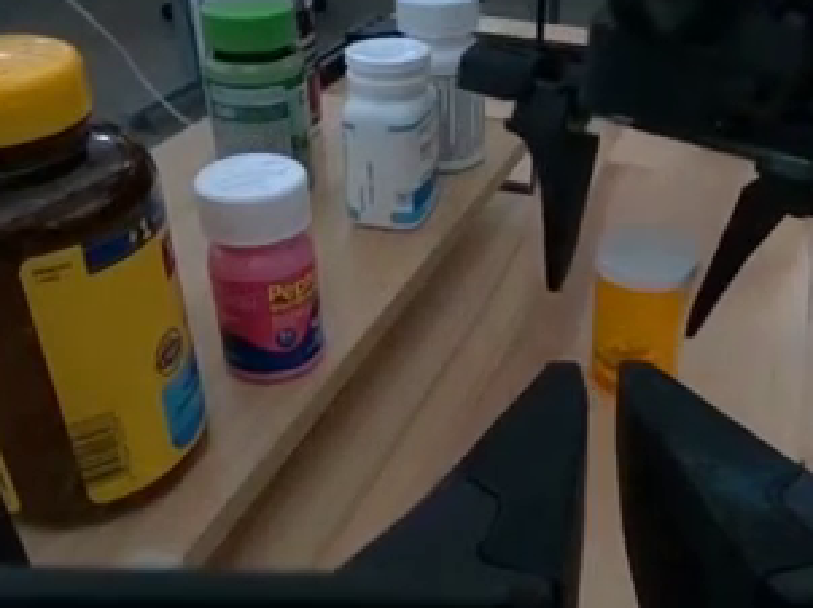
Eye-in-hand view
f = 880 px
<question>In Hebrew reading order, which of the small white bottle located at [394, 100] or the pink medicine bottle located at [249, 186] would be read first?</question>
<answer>the small white bottle</answer>
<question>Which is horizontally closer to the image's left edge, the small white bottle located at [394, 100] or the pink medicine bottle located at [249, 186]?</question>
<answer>the pink medicine bottle</answer>
